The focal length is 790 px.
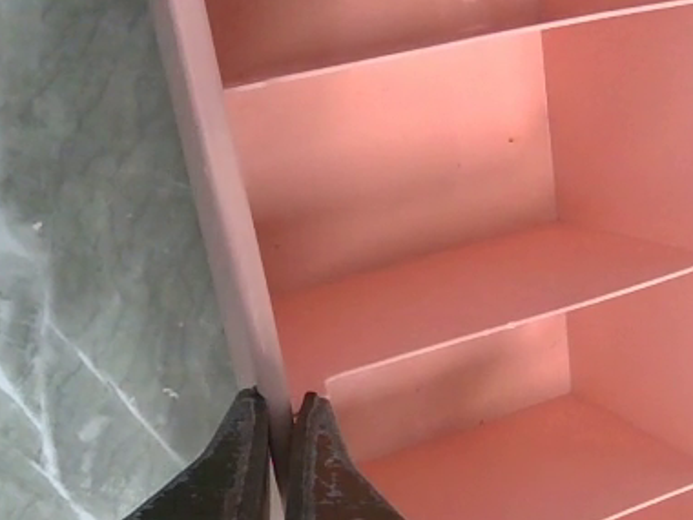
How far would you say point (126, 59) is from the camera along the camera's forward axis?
19.9 centimetres

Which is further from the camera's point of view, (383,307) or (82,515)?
(82,515)

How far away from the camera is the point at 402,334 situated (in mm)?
180

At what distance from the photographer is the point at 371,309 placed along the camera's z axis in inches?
7.70

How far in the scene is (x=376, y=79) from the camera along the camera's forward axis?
0.684 ft

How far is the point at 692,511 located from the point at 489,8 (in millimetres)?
143

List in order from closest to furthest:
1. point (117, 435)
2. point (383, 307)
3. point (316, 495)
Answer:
point (316, 495), point (383, 307), point (117, 435)

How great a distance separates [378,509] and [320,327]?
0.102 metres

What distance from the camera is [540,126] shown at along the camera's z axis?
0.742 feet

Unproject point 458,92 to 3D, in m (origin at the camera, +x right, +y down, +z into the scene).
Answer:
(0.030, -0.045, 0.217)

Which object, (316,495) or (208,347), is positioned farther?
(208,347)

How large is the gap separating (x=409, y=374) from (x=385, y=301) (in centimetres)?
3.5

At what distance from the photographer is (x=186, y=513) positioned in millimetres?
86

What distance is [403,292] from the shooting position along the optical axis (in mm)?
200

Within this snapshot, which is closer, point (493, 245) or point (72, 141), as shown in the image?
point (72, 141)

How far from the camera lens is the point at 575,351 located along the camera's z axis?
0.775 ft

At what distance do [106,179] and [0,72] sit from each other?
0.035m

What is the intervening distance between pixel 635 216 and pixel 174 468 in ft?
0.473

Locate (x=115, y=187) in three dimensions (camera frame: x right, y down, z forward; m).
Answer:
(-0.059, -0.019, 0.203)

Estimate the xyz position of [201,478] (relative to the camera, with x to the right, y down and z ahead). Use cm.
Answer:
(-1.8, 2.8, 9.7)

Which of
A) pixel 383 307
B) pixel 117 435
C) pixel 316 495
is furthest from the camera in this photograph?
pixel 117 435

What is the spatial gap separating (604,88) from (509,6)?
34mm

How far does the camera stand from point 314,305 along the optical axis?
0.659 ft
